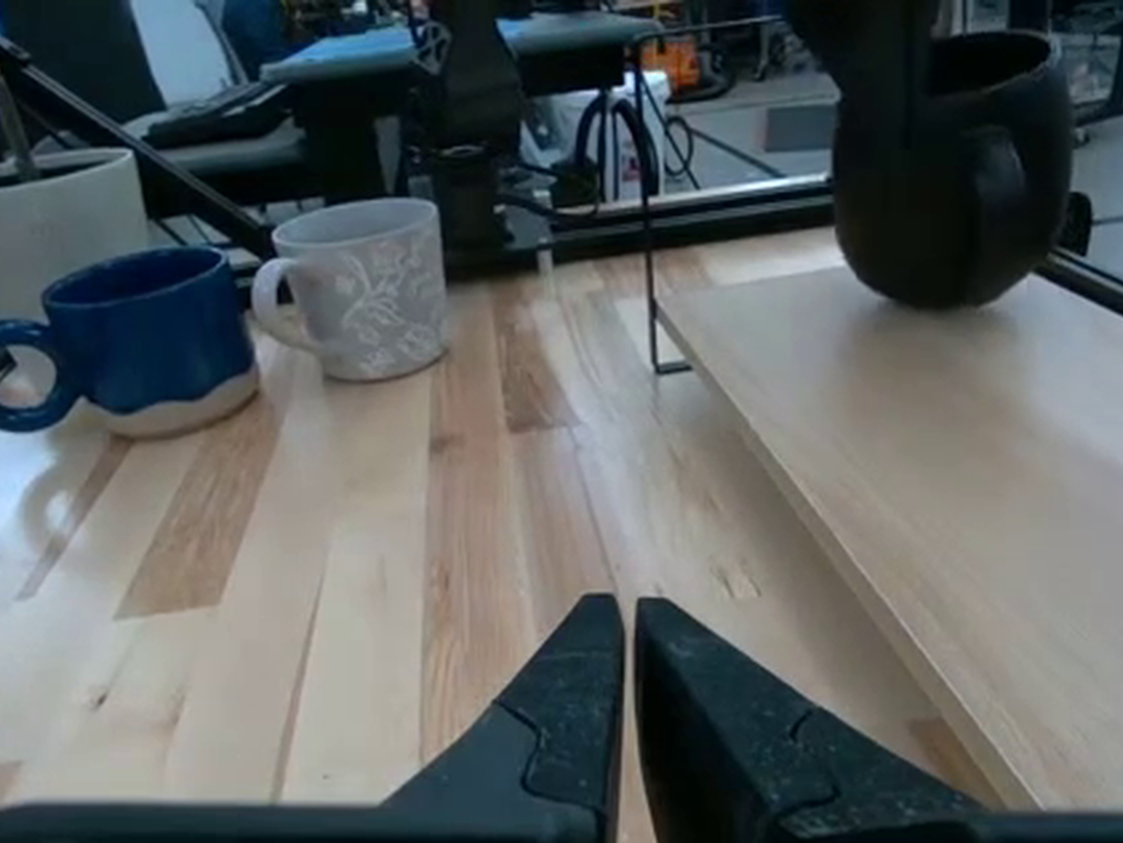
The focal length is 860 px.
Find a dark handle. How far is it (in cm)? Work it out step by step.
Pixel: (996, 161)
Opposite edges: (994, 126), (997, 273)
Size in the image = √((997 - 994)² + (273 - 126)²) = 147 px
Actual size ≈ 6.6 cm
Distance from the camera = focal length × actual size / size in the image = 860 × 6.6 / 147 = 38.6 cm
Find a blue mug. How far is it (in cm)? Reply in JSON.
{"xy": [142, 342], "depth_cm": 50.5}
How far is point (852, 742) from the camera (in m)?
0.067
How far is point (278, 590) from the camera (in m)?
0.372
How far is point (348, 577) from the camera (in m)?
0.376
